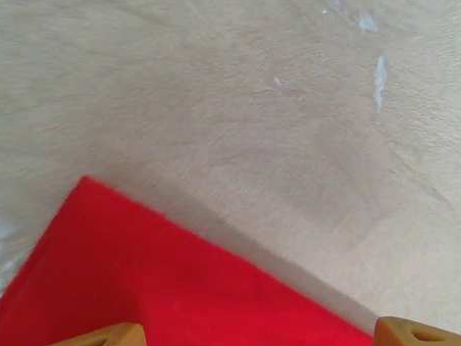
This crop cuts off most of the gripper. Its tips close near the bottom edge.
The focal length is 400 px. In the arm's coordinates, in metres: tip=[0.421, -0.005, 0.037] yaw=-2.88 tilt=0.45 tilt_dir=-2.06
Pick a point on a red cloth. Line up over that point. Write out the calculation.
Red cloth: at (187, 338)
Where the gripper would land: (239, 311)
Error right in the picture ~ -0.014 m
Error up in the picture ~ -0.006 m
Picture right, in the arm's axes = (cos(yaw), sin(yaw)) = (cos(-2.88), sin(-2.88)) = (-0.966, -0.259)
Picture up, in the arm's axes = (-sin(yaw), cos(yaw)) = (0.259, -0.966)
Move = error right * picture right + error up * picture up = -0.014 * (-0.966, -0.259) + (-0.006) * (0.259, -0.966) = (0.012, 0.009) m
Target = tip + move = (0.421, -0.005) + (0.012, 0.009) = (0.433, 0.004) m
Distance to move = sqrt(0.012**2 + 0.009**2) = 0.015 m
Lined up before moving (within 0.02 m)? 0.015 < 0.02, so yes
